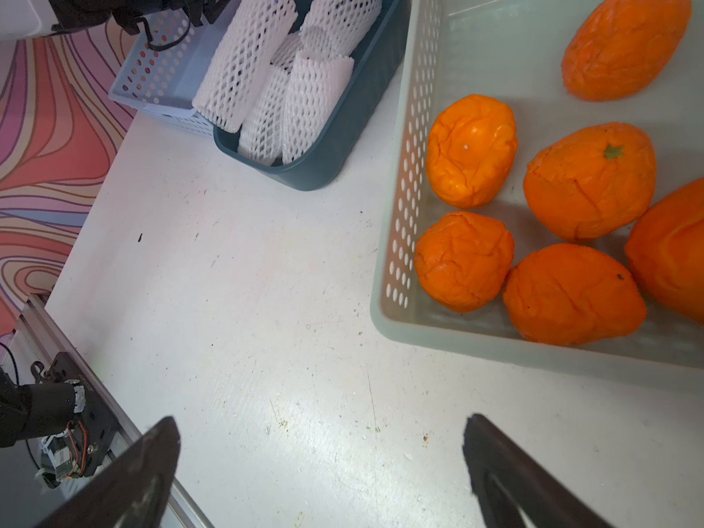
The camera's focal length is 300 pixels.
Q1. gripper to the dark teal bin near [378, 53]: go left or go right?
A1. Right.

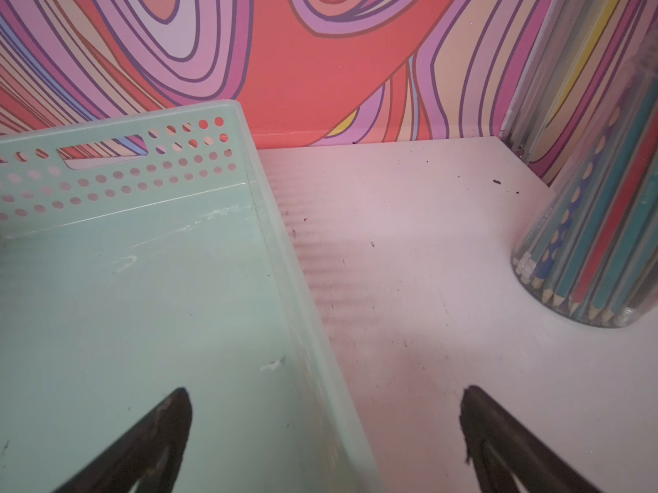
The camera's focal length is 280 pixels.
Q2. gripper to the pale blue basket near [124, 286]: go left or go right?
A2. Left.

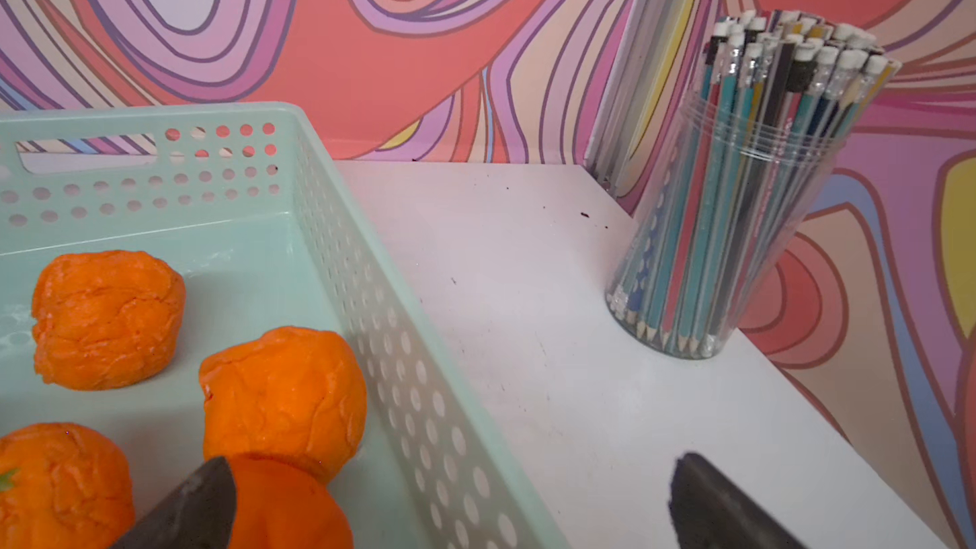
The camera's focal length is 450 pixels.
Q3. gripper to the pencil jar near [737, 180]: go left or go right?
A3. Right.

